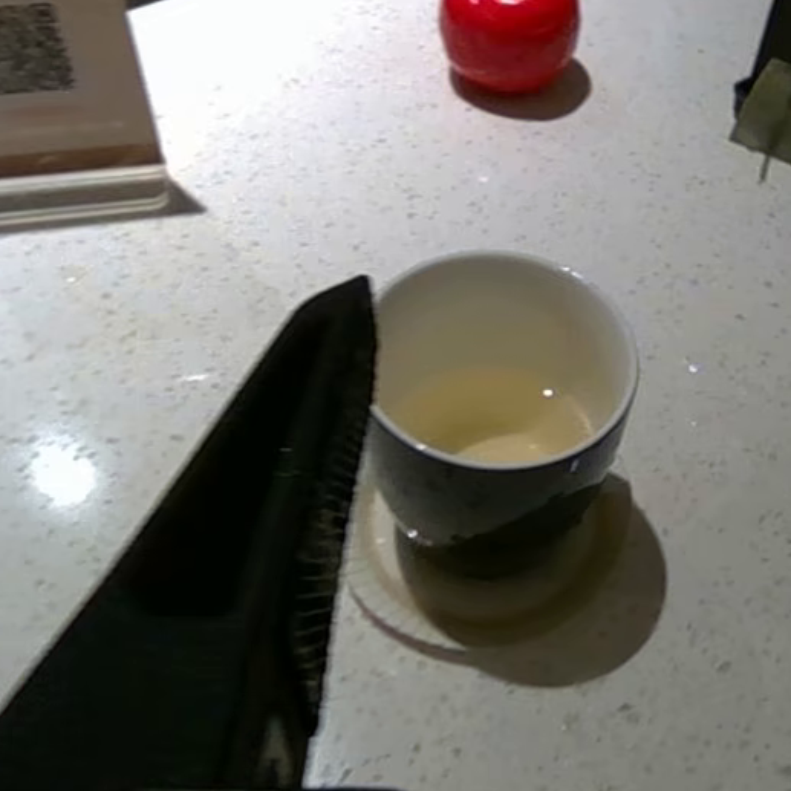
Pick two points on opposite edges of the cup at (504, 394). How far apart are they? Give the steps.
Actual size ~ 11.6 cm
Endpoints: (496, 575), (511, 252)
Apparent size = sqrt((511 - 496)**2 + (575 - 252)**2) = 323 px
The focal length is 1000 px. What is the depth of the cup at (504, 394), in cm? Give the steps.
Depth = focal length * actual size / apparent size = 1000 * 11.6 / 323 = 35.9 cm
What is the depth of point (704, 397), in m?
0.44
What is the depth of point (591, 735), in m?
0.34
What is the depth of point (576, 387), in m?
0.36
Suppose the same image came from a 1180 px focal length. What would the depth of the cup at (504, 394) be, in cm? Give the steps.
Depth = focal length * actual size / apparent size = 1180 * 11.6 / 323 = 42.4 cm
